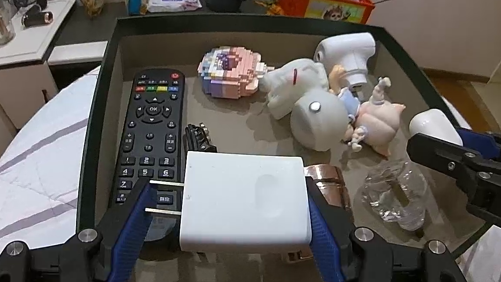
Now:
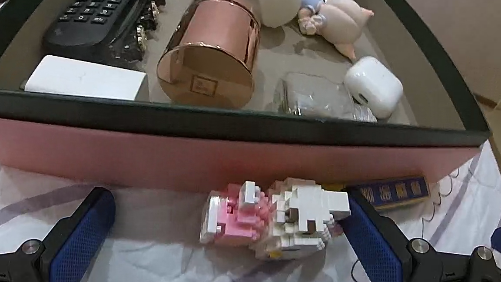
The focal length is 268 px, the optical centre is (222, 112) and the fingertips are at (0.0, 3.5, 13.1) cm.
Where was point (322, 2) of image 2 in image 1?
[358, 103]
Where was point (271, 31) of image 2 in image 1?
[321, 153]
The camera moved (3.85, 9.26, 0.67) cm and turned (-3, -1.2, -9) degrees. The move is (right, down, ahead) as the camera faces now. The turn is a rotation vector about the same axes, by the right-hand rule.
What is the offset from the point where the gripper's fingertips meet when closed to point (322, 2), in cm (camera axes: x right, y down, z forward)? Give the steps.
In image 1: (358, 103)
Lens distortion: too large to triangulate
Depth by eye ≈ 19.0 cm
Right of the camera ≈ 7.9 cm
Down from the camera ≈ -8.7 cm
Offset = (right, down, depth) - fingertips = (7.9, -8.7, 19.0) - (0.0, 3.5, 13.1) = (7.9, -12.2, 5.9) cm
Would closing now pinch that exact spot? no
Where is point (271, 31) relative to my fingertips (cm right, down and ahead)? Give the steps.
In image 1: (321, 153)
Lens distortion: small
Corrected for the turn = (321, 153) rotated by (3, 1.2, 9) degrees = (320, 154)
Parallax in y = 154 - 31 = 123 px
Pixels from centre = 154 - 112 = 42 px
Depth = (focal length · move down - pixels from centre · move ahead) / parallax = (268 · 9.26 - 42 · 0.67) / 123 = (2481.68 - 28.14) / 123 = 2453.54 / 123 = 19.9 cm
Right of the camera ≈ 3.8 cm
Down from the camera ≈ -6.3 cm
Offset = (right, down, depth) - fingertips = (3.8, -6.3, 19.9) - (0.0, 3.5, 13.1) = (3.8, -9.8, 6.8) cm
Would closing now pinch that exact spot? no
